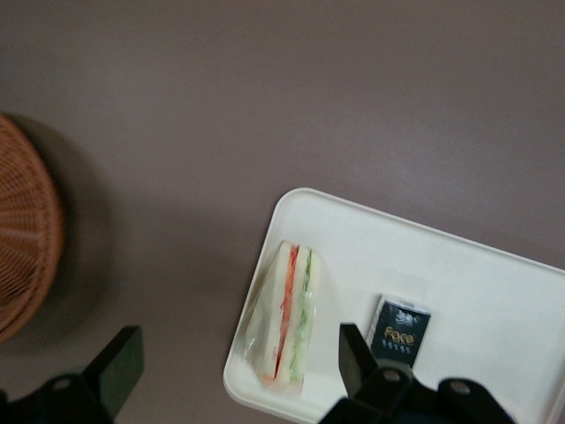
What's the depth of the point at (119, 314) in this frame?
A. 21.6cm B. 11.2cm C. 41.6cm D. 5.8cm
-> C. 41.6cm
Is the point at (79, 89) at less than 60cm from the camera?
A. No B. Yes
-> B. Yes
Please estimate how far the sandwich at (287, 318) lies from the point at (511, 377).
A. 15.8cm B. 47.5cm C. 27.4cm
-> C. 27.4cm
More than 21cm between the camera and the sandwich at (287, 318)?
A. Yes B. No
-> A. Yes
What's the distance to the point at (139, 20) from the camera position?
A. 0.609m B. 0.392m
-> B. 0.392m
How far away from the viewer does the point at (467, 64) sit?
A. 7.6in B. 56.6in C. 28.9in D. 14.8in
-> D. 14.8in
